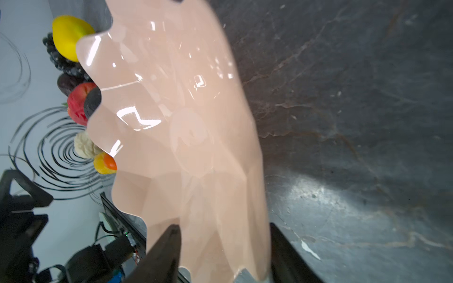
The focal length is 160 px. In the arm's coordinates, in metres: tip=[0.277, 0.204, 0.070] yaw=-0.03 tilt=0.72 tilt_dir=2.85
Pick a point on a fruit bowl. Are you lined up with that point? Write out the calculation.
Fruit bowl: pixel (172, 122)
Spot straight below the gripper: (264, 184)
Gap right in the picture ≈ -0.114 m
Gap up in the picture ≈ 0.041 m
Picture right, in the arm's axes = (cos(yaw), sin(yaw)) = (cos(-0.03), sin(-0.03)) = (1.000, -0.030)
Picture up, in the arm's axes = (-sin(yaw), cos(yaw)) = (0.030, 1.000)
Move = gap right × picture right + gap up × picture up = -0.114 × (1.000, -0.030) + 0.041 × (0.030, 1.000) = (-0.113, 0.044) m
New position = tip + move = (0.277, 0.204) + (-0.113, 0.044) = (0.164, 0.248) m
Length of the move = √((-0.113)² + 0.044²) = 0.121 m
Lined up (within 0.02 m)? 0.121 ≥ 0.02, so no
